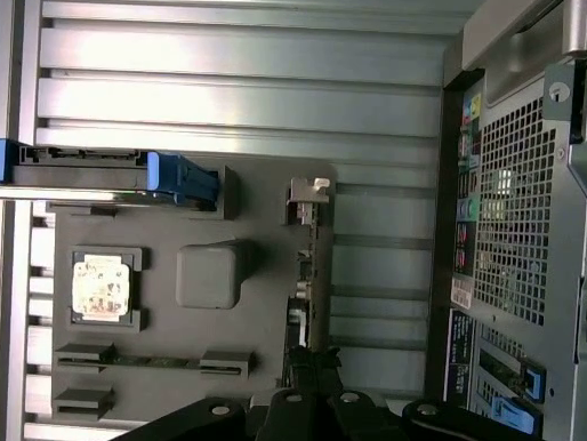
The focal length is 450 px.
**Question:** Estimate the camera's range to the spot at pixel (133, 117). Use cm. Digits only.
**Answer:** 35.5

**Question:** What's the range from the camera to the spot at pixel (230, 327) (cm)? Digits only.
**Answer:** 34.7

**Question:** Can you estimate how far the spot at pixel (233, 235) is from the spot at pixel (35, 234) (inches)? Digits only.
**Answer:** 6.3

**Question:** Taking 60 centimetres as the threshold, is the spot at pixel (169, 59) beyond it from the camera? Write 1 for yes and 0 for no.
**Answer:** 0

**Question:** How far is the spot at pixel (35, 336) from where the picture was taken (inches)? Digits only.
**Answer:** 14.0

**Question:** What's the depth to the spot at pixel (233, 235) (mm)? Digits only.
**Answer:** 348

